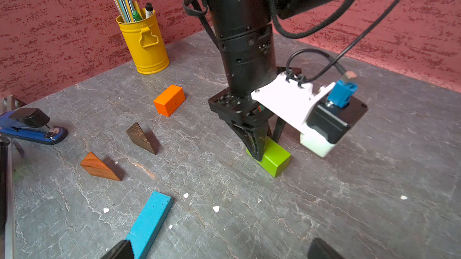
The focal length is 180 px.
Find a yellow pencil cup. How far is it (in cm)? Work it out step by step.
Position in the image: (142, 34)
Edges: (127, 47), (161, 37)
Apparent span = sqrt((161 - 127)^2 + (47 - 37)^2) = 35 px
Physical span ≈ 8.6 cm
Depth = focal length * physical span / apparent span = 180 * 8.6 / 35 = 44.2 cm
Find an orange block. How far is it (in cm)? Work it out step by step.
Position in the image: (171, 99)
Edges: (158, 111), (181, 88)
Apparent span = sqrt((181 - 158)^2 + (111 - 88)^2) = 33 px
Physical span ≈ 6.7 cm
Depth = focal length * physical span / apparent span = 180 * 6.7 / 33 = 36.5 cm
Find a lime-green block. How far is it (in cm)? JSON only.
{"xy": [276, 157], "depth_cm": 25.5}
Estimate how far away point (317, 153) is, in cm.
17.3
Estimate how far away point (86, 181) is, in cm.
29.7
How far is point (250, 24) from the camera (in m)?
0.168
